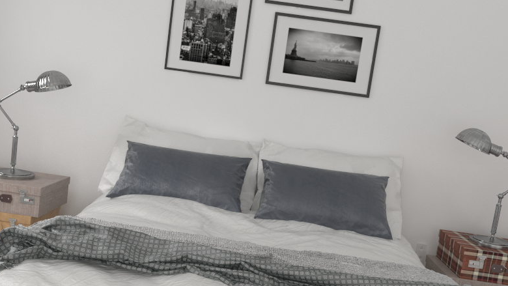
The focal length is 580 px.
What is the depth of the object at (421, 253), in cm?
412.6
